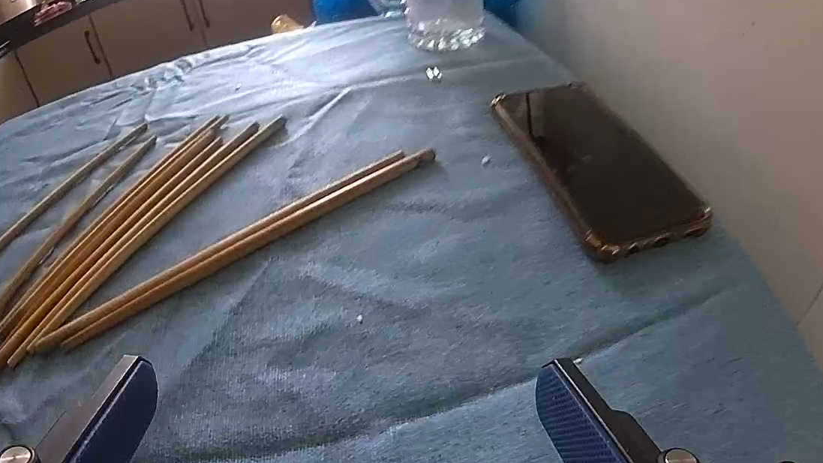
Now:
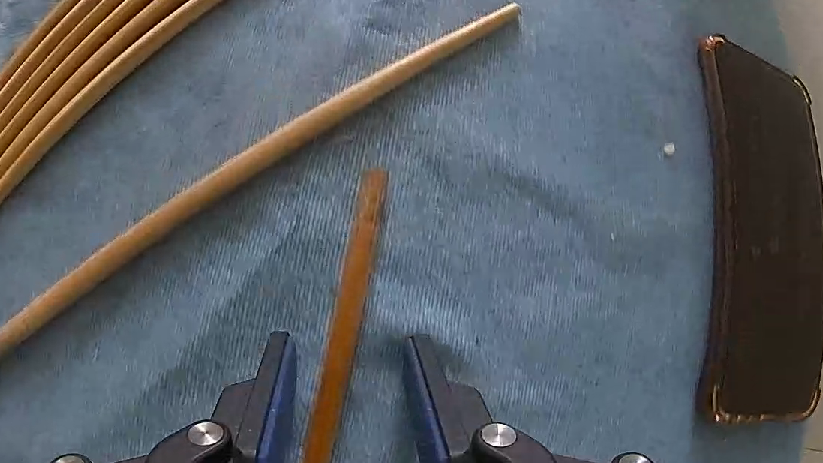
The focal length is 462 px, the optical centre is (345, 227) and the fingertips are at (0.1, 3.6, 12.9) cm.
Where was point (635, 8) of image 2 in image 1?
[443, 114]
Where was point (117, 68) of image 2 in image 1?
[152, 227]
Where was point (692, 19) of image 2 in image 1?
[484, 102]
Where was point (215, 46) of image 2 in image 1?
[207, 209]
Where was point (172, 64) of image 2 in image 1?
[185, 222]
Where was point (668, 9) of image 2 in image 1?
[466, 104]
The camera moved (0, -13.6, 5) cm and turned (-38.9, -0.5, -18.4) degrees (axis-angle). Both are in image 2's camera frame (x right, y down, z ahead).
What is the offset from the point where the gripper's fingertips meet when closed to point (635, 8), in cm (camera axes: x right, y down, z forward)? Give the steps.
In image 1: (443, 114)
Lens distortion: too large to triangulate
Depth by eye ≈ 15.0 cm
Right of the camera ≈ 12.2 cm
Down from the camera ≈ -9.2 cm
Offset = (right, down, depth) − fingertips = (12.2, -9.2, 15.0) − (0.1, 3.6, 12.9) = (12.1, -12.8, 2.1) cm
If I closed now, would that point be between the fingertips? no
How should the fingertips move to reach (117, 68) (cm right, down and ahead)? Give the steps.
In image 1: (152, 227)
Lens distortion: large, but it has little effect on this depth
With the camera's turn undone = (152, 227) rotated by (38.9, 0.5, 18.4) degrees = (167, -234)
Disparity in y = -234 − 68 = -302 px
Pixels from centre = -234 − 227 = -461 px
Depth = (focal length × move down − pixels from centre × move ahead) ÷ disparity = (462 × (-13.6) − (-461) × 5) ÷ (-302) = (-6283.2 − (-2305)) ÷ (-302) = -3978.2 ÷ (-302) = 13.2 cm
Right of the camera ≈ -7.5 cm
Down from the camera ≈ -5.2 cm
Offset = (right, down, depth) − fingertips = (-7.5, -5.2, 13.2) − (0.1, 3.6, 12.9) = (-7.6, -8.8, 0.3) cm
If I closed now, would that point be between the fingertips? no
